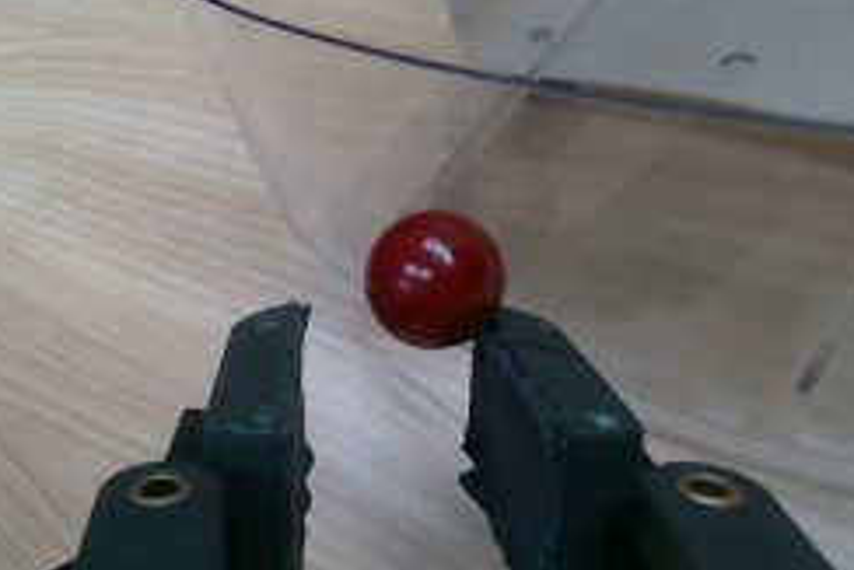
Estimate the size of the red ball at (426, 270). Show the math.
Physical size ≈ 1.6 cm
Opposite edges: (387, 231), (484, 328)
Size in the image = √((484 - 387)² + (328 - 231)²) = 137 px
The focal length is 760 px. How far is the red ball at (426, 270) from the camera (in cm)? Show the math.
Depth = focal length × physical size / size in the image = 760 × 1.6 / 137 = 8.9 cm
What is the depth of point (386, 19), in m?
0.240
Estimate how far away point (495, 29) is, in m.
0.226
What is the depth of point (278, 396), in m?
0.079
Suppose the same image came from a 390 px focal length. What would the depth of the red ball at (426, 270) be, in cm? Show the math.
Depth = focal length × physical size / size in the image = 390 × 1.6 / 137 = 4.6 cm
